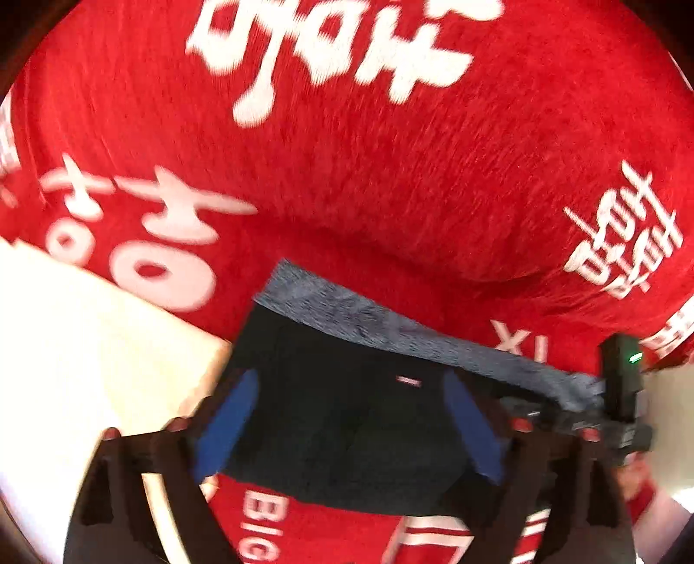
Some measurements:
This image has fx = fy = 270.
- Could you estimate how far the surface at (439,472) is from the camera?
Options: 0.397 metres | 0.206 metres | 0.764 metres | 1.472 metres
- 0.206 metres
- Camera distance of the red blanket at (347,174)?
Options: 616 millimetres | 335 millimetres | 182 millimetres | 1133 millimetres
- 182 millimetres
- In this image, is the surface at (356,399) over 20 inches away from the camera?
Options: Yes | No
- No
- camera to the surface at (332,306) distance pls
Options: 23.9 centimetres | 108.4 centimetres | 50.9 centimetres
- 23.9 centimetres
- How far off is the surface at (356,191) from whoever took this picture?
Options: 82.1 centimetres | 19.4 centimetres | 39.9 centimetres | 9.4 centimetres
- 19.4 centimetres
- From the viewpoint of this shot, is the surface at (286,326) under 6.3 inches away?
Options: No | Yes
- No
